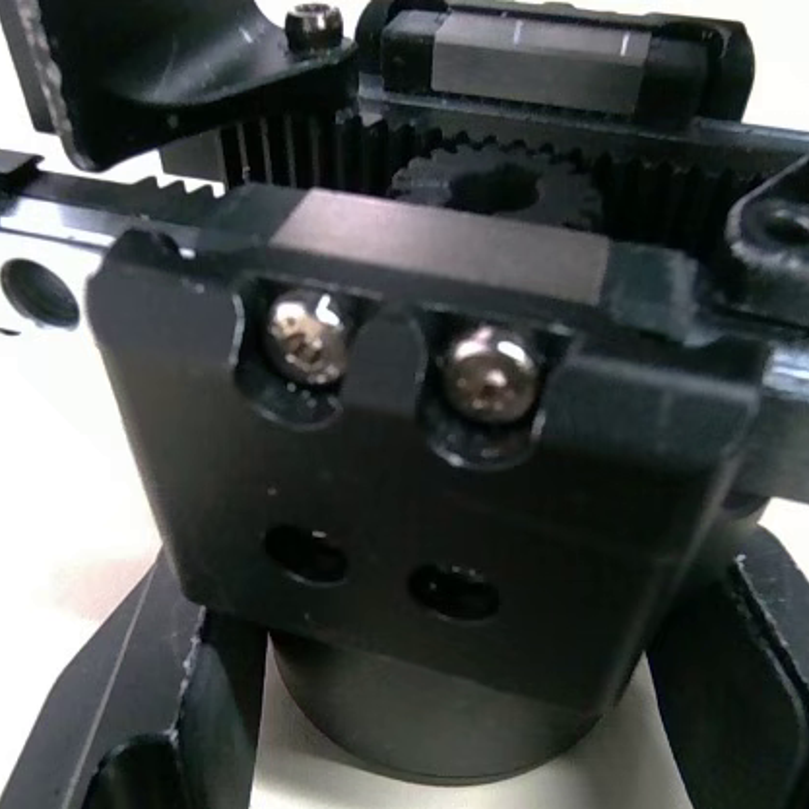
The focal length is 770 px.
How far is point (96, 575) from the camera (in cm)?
10.0
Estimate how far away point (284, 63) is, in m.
0.063
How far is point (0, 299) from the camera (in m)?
0.060
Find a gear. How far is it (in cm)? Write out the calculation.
Pixel: (513, 183)
Edge pixels: (409, 164), (600, 196)
Span in the image = sqrt((600 - 409)^2 + (196 - 164)^2) = 194 px
True span: about 1.5 cm
Distance = focal length * true span / span in the image = 770 * 1.5 / 194 = 6.0 cm
